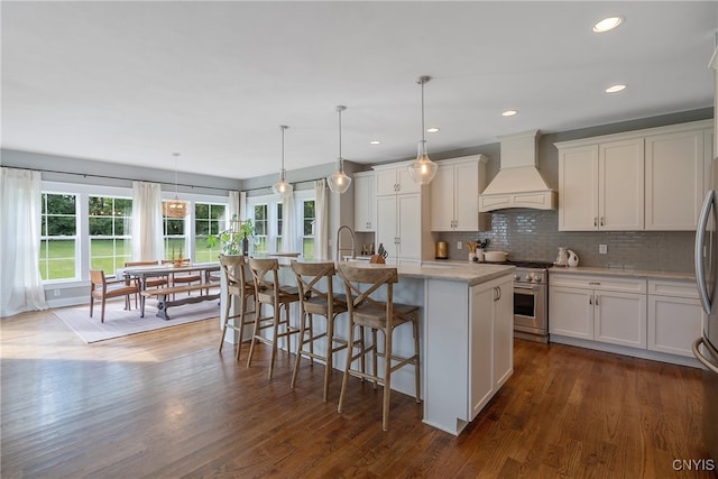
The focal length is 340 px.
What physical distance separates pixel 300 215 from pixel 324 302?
4363 millimetres

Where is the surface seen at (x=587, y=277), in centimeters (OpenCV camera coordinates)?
(253, 42, 376)

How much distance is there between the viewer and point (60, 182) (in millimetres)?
5801

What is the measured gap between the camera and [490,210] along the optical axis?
4641 millimetres

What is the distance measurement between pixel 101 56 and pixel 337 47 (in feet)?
5.69

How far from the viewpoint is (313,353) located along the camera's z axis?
315 centimetres

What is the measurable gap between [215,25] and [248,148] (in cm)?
330

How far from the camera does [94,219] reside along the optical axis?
625 centimetres

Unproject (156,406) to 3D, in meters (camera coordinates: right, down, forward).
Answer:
(-1.53, 1.26, 2.56)

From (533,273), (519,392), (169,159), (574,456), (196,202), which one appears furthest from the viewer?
(196,202)

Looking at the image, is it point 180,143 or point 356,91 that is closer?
point 356,91

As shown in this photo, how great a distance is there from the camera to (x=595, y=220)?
13.0 feet

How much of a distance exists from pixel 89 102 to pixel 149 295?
2741mm

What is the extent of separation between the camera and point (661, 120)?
3789 mm

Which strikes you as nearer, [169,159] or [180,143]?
[180,143]

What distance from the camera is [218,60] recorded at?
100 inches

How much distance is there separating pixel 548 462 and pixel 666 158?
11.1ft

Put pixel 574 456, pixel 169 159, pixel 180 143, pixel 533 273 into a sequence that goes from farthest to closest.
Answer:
pixel 169 159 > pixel 180 143 > pixel 533 273 > pixel 574 456

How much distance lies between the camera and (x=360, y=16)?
2031 millimetres

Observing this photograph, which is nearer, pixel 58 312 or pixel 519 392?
pixel 519 392

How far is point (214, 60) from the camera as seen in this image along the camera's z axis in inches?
100

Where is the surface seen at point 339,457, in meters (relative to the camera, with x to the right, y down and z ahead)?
(-0.12, 1.28, 2.00)

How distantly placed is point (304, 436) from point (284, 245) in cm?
541
